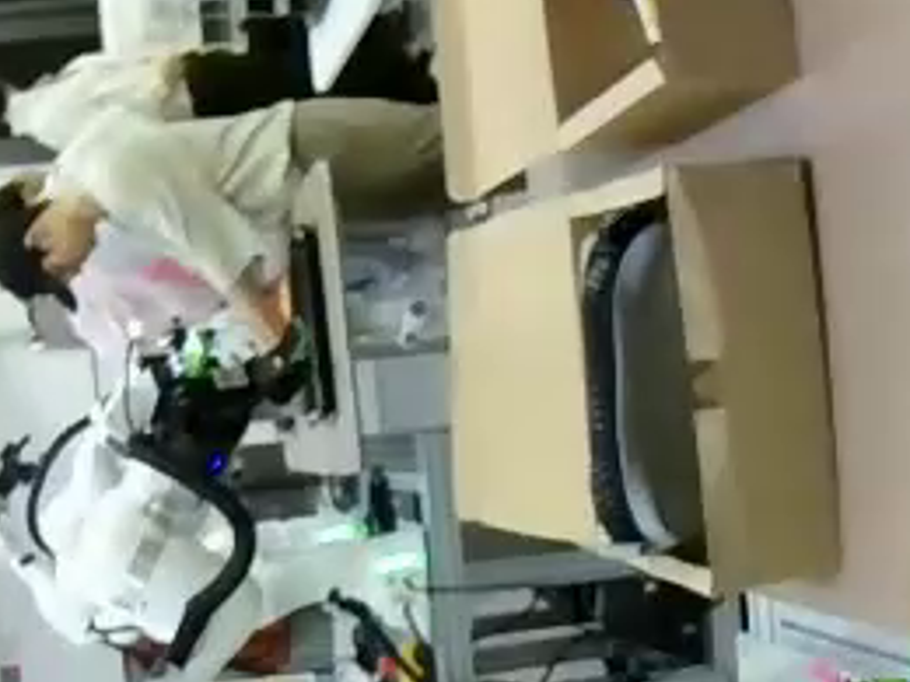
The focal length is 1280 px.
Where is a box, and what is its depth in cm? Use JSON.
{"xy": [740, 218], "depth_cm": 68.6}
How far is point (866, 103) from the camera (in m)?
0.632
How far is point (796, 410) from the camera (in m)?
0.692
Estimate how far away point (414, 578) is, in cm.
242.3
